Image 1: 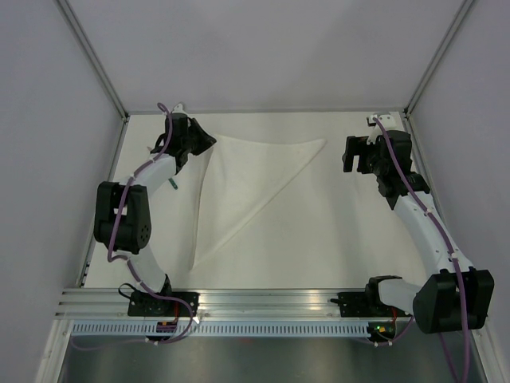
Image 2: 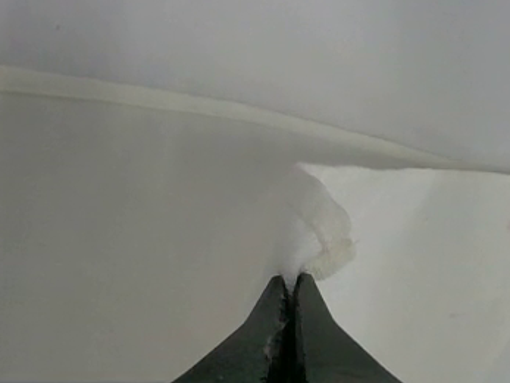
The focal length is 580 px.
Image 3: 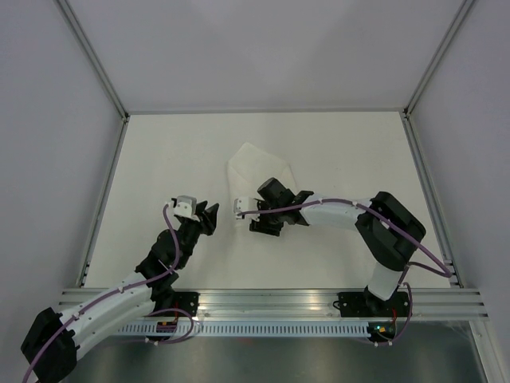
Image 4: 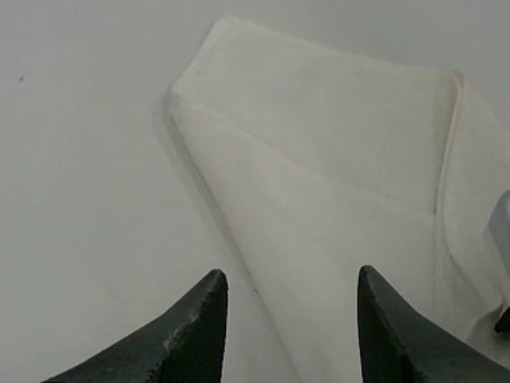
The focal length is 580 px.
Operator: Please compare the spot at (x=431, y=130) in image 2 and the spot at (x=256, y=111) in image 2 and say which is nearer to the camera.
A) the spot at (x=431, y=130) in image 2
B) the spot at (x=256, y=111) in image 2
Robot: B)
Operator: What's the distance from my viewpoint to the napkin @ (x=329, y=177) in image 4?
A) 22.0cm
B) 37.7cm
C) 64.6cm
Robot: B)
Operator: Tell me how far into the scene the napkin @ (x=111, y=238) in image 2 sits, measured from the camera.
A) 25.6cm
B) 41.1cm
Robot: A)
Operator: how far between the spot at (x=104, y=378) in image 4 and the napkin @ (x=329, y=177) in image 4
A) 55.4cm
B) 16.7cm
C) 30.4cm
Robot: C)
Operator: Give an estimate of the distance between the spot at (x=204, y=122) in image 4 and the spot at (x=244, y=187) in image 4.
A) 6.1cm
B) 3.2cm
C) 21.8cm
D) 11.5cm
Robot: A)
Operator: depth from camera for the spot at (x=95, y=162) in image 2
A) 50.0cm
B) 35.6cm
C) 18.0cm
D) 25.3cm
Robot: D)
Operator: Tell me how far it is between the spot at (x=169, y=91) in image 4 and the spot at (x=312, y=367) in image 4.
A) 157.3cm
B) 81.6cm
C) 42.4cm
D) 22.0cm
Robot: D)
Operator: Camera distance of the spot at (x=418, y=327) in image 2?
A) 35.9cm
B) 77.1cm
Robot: A)
